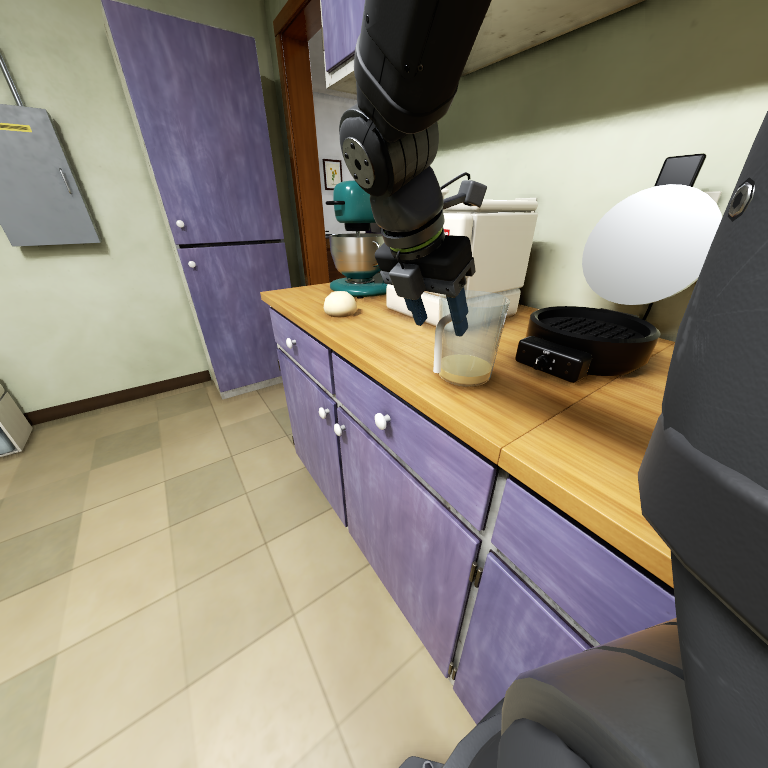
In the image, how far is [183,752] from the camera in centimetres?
75.5

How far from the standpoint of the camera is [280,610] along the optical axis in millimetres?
1022

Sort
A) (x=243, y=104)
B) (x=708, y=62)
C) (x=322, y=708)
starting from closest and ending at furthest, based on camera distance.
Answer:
(x=708, y=62), (x=322, y=708), (x=243, y=104)

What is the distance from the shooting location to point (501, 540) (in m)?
0.464

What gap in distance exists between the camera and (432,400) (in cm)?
49.8

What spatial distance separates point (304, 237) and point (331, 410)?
5.727ft

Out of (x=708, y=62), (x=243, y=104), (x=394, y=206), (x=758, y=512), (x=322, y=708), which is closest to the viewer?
(x=758, y=512)

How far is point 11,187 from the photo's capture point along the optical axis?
145.7cm

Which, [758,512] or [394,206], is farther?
[394,206]

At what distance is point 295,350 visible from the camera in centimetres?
104.8

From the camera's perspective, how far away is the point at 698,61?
1.889 ft

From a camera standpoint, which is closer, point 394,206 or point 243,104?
point 394,206

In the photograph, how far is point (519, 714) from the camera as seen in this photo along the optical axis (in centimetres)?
8.6

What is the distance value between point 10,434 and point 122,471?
68.0cm

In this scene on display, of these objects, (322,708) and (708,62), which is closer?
(708,62)

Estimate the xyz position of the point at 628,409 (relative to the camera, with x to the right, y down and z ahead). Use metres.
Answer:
(0.372, 0.039, 0.473)

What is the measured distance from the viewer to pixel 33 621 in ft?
3.274

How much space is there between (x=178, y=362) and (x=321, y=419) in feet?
5.844

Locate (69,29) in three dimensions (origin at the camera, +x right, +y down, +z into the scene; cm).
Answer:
(-145.5, -164.1, 144.0)

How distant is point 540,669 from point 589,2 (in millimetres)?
1042

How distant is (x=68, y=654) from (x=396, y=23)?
1.569 m

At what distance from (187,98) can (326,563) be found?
2.174 m

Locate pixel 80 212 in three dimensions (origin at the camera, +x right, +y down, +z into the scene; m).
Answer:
(-1.573, -0.889, 1.612)
